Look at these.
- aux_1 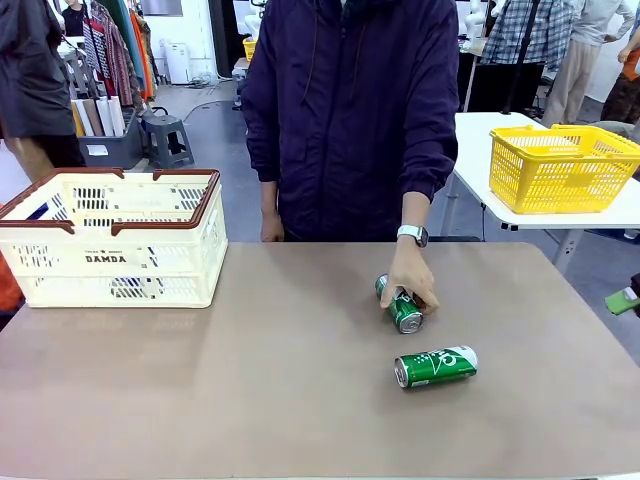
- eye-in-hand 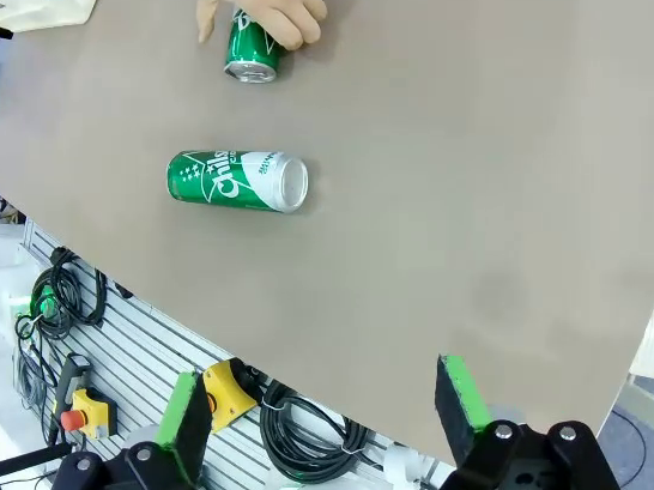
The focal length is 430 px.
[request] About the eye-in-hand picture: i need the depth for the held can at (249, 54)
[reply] 14.2 inches.
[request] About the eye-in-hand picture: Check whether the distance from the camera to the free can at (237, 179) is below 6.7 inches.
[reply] No.
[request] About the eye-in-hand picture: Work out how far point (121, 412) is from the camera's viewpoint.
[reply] 27.7 inches.
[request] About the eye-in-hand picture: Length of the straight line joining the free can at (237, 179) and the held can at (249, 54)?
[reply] 4.6 inches.
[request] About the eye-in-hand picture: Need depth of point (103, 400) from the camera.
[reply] 27.4 inches.
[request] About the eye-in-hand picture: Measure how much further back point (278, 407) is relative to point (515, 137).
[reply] 8.5 inches.
